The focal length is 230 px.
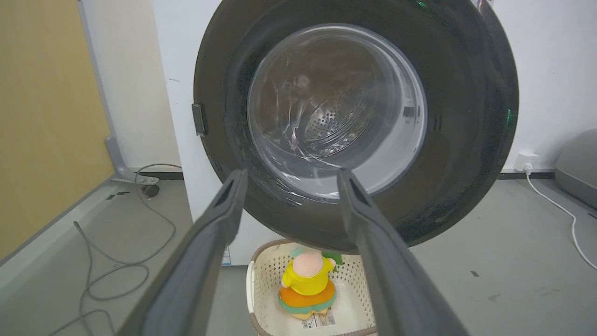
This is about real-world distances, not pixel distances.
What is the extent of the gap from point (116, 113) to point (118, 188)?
34.9 centimetres

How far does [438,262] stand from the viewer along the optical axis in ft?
2.397

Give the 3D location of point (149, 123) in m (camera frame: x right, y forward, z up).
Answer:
(-0.658, 1.001, 0.170)

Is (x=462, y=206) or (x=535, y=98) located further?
(x=535, y=98)

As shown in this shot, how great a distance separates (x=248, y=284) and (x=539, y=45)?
1.436 meters

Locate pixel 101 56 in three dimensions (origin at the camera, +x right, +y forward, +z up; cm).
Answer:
(-77.2, 86.7, 41.8)

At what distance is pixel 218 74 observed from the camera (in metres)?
0.404

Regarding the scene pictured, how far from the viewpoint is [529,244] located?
79.3cm

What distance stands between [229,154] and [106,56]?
835 mm

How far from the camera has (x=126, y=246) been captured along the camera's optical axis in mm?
757

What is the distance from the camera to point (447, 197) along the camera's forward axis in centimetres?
35.7

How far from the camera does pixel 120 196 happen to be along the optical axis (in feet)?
3.318

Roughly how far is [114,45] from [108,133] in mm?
363

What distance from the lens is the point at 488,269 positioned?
70.4 centimetres

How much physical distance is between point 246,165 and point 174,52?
0.249m

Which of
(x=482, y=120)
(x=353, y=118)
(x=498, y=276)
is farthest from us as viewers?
(x=498, y=276)

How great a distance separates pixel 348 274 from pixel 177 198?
0.780 meters

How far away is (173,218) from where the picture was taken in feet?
2.903

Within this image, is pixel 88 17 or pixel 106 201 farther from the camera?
pixel 106 201

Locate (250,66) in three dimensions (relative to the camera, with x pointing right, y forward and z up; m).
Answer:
(-0.084, 0.412, 0.173)

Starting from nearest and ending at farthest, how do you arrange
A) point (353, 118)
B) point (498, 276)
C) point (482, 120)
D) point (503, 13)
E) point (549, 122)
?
point (482, 120), point (353, 118), point (498, 276), point (503, 13), point (549, 122)

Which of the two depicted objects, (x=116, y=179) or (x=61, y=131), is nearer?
(x=61, y=131)

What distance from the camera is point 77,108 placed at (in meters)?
0.812
